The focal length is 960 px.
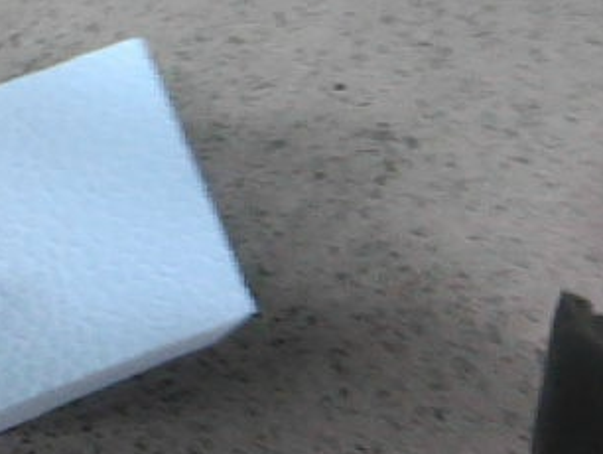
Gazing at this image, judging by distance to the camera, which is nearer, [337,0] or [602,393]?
[602,393]

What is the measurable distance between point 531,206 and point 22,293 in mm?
147

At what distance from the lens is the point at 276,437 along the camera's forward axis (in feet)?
0.780

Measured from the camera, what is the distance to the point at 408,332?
251 mm

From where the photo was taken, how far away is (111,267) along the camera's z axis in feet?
0.584

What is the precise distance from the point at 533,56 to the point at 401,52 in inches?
1.51

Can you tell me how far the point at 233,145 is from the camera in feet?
0.829

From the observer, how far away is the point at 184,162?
7.33 inches

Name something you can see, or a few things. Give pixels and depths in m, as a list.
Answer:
- light blue block (46, 231): 0.177 m

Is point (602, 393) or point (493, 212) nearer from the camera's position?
point (602, 393)

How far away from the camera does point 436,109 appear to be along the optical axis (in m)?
0.268

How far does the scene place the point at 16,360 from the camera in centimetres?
17.0

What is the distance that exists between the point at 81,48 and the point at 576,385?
7.19 inches

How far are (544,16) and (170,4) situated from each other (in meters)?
0.108

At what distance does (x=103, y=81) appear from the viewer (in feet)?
0.613

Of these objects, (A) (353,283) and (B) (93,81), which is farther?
(A) (353,283)

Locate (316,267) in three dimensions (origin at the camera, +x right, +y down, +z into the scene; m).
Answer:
(0.004, 0.010, 0.250)

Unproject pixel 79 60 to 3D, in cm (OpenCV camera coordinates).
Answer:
(-4.4, -3.3, 18.7)
